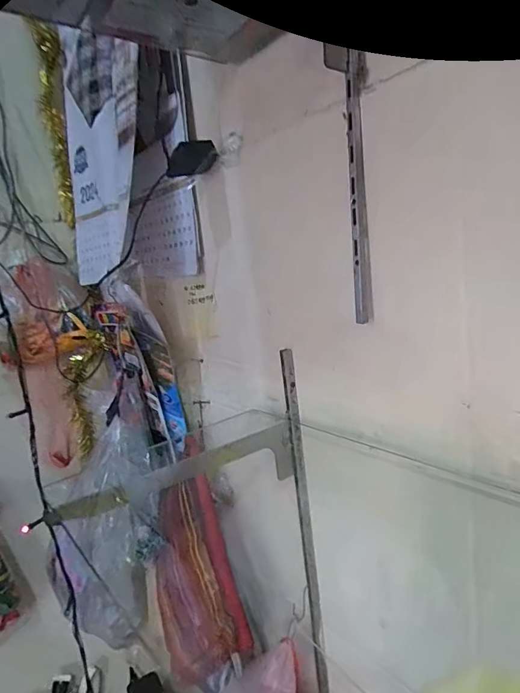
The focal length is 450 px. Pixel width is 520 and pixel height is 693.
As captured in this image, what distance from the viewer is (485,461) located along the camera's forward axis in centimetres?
34.4

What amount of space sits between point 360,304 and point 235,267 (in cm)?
21.1

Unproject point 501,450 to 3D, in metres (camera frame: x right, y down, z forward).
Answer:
(0.176, 0.076, 0.331)

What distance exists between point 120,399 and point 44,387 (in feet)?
0.681

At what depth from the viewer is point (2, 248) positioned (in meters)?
0.812

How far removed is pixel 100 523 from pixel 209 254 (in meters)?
0.446

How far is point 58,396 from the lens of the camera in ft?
2.867

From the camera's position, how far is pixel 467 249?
1.065ft

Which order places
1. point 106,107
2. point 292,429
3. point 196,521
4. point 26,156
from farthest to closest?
1. point 26,156
2. point 106,107
3. point 196,521
4. point 292,429

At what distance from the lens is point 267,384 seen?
1.814ft

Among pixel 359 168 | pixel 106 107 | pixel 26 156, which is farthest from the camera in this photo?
pixel 26 156

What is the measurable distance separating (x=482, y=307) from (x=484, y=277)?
0.86 inches

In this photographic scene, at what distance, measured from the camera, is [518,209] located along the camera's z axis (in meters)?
0.301

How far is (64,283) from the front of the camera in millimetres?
860

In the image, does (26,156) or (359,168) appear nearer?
(359,168)

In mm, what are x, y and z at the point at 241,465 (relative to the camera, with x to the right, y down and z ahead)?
(-26, 166, 632)

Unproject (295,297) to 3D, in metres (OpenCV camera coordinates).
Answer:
(0.038, -0.054, 0.495)

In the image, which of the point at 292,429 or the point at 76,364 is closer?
the point at 292,429

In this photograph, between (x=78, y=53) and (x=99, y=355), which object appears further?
(x=99, y=355)

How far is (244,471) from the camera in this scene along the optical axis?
63.2 cm

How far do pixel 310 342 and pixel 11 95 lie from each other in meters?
0.777

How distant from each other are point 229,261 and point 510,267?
33.0 cm

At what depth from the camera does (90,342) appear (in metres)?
0.880
